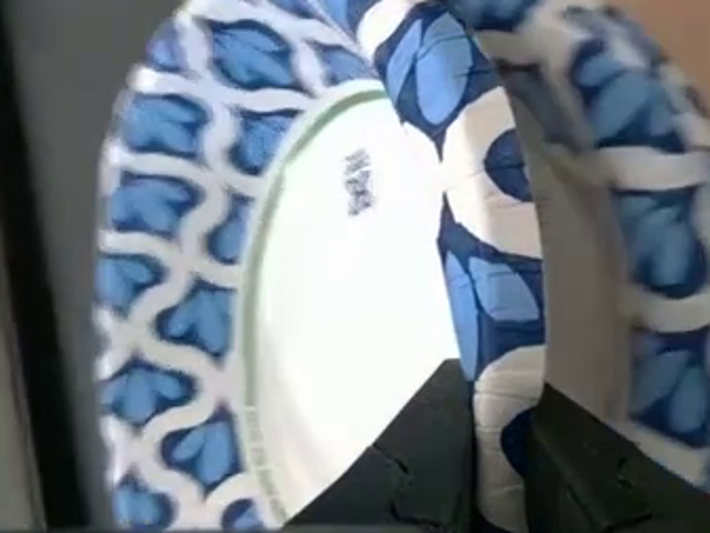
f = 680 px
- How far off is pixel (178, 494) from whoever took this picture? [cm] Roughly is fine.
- 19 centimetres, roughly.
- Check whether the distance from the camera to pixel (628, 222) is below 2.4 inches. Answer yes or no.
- No
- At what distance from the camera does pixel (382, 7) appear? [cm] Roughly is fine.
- Pixel (382, 7) sits about 11 centimetres away.
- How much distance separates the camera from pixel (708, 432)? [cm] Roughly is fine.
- I'd say 12 centimetres.
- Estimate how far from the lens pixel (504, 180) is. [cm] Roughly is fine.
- It's 9 centimetres away.
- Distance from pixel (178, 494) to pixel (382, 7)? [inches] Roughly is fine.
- The distance is about 5 inches.
